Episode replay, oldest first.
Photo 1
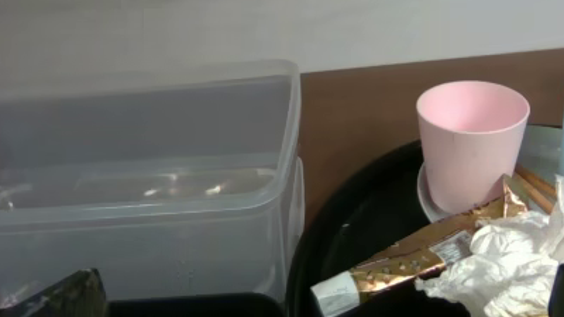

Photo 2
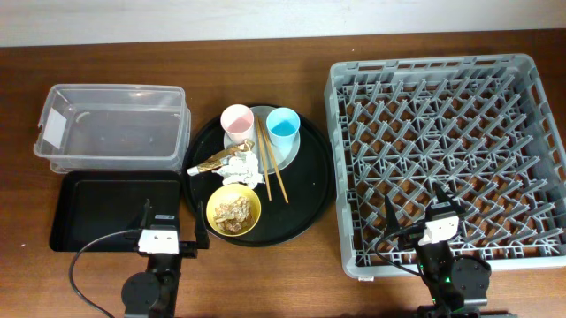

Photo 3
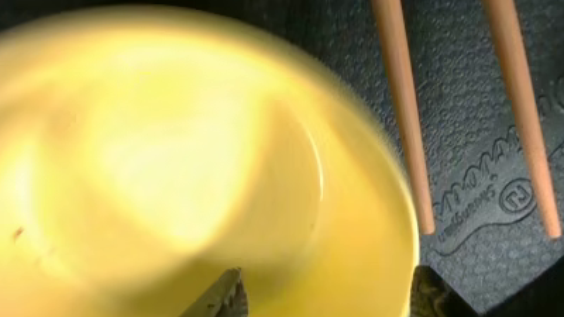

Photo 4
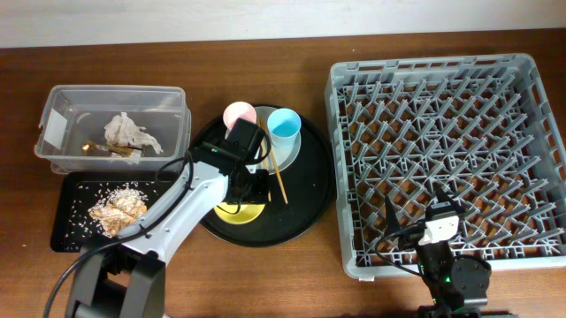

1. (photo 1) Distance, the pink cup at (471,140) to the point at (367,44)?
342 mm
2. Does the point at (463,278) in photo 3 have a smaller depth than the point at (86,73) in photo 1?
Yep
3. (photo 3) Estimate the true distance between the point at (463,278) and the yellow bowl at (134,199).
122 mm
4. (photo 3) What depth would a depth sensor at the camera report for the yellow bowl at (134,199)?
149 mm
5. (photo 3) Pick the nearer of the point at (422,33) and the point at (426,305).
The point at (426,305)
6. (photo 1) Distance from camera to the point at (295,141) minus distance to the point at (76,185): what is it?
-175 mm
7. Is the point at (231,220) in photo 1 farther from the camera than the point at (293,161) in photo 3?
Yep
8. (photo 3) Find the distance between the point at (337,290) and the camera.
143 mm
